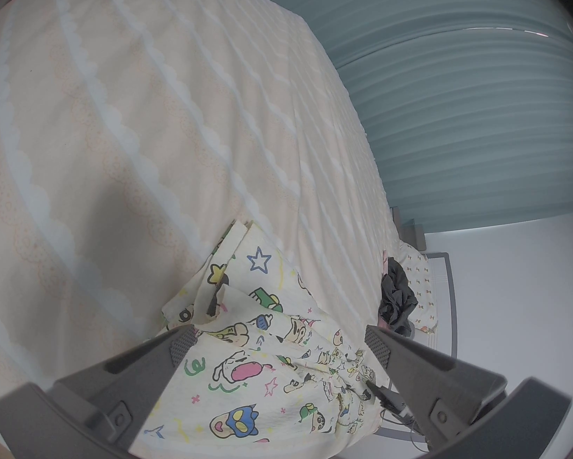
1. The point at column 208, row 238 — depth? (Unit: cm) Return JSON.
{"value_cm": 15.0}
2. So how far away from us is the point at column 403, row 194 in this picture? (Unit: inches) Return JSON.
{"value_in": 57.8}
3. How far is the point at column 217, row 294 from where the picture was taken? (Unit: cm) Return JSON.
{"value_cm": 13.1}
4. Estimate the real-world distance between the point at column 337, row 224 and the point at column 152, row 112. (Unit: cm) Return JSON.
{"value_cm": 35.6}
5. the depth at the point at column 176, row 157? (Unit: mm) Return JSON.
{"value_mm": 135}
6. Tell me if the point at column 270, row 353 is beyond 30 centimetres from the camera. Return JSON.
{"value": false}
